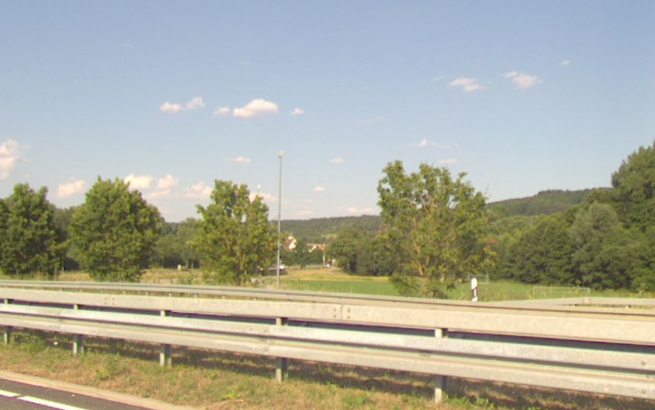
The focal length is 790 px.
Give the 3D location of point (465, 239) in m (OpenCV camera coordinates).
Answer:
(6.61, 1.61, 37.43)

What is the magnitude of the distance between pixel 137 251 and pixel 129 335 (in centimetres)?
5111

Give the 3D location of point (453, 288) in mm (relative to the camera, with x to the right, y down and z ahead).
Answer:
(6332, 4075, 39320)

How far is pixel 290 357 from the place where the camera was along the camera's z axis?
7.73 metres

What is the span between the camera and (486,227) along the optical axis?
3913 cm

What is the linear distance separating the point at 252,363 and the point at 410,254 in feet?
110

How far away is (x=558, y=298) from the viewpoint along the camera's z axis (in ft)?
79.0

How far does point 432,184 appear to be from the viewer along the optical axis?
39812 mm

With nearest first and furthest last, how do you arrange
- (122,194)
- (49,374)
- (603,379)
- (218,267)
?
(603,379)
(49,374)
(218,267)
(122,194)

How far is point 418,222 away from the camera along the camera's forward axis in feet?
132

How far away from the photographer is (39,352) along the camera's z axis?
42.4ft

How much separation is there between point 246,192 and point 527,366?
45.2 m

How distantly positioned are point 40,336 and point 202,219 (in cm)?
3975

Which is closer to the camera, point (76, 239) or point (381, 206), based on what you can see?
point (381, 206)

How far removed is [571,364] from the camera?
21.1ft

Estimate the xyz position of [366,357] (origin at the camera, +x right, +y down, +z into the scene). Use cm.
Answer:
(35, 132, 696)

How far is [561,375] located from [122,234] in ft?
194

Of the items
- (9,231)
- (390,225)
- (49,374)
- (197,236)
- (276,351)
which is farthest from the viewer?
(9,231)

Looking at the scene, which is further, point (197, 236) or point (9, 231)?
point (9, 231)

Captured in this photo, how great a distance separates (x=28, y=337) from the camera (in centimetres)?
1101

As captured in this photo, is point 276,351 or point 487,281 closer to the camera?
point 276,351

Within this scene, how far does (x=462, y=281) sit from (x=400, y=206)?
502 cm

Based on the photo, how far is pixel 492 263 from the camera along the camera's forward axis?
40.1m
